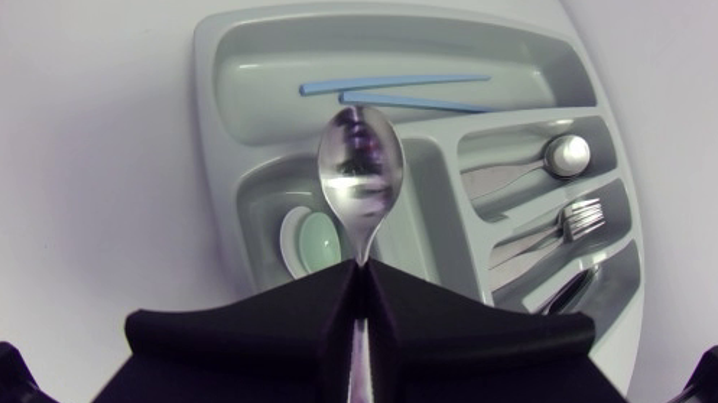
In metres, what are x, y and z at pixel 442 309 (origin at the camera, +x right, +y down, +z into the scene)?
(0.015, 0.020, 0.057)

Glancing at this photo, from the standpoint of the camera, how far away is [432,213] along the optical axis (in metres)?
0.177

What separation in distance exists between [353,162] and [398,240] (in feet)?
0.308

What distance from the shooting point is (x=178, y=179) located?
0.155m

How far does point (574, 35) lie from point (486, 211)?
42.7 cm

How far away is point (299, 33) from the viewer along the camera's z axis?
0.173 meters

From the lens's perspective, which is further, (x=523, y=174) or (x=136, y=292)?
(x=523, y=174)

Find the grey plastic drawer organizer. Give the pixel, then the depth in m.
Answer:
[213, 68], 0.142 m

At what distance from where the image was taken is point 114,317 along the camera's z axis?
0.127 metres

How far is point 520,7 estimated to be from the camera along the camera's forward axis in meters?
0.341

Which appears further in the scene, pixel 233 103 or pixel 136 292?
pixel 233 103

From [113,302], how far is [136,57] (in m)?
0.142

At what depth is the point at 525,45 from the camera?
25.4 cm

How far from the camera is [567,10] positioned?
427 mm

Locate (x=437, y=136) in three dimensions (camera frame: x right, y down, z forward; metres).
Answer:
(0.041, -0.034, 0.168)

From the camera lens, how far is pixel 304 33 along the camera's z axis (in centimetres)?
17.4

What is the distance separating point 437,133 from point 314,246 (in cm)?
8.7

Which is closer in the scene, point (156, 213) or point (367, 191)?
point (367, 191)
